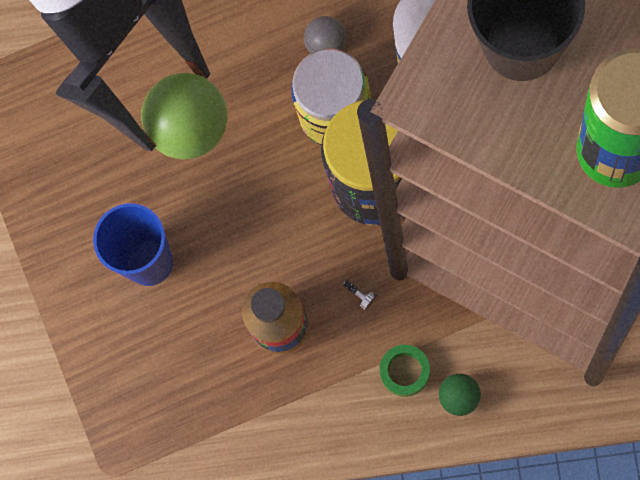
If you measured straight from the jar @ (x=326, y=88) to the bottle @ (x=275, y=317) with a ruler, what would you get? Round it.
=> Around 0.2 meters.
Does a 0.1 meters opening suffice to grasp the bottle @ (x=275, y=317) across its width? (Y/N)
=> Y.
